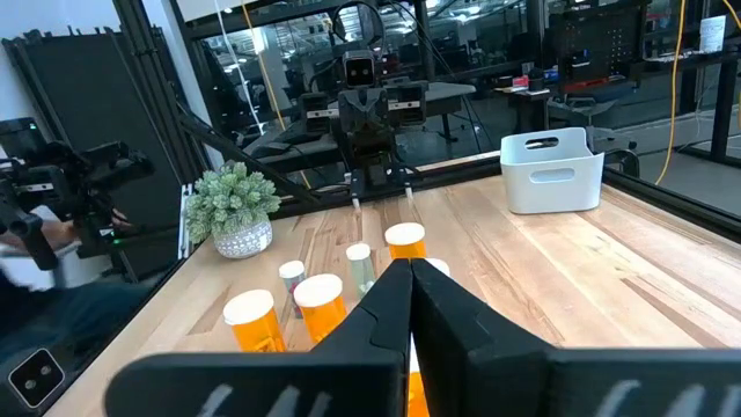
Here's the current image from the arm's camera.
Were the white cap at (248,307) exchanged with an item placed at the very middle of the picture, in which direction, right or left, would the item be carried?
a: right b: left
b
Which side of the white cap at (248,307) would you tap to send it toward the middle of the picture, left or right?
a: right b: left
b
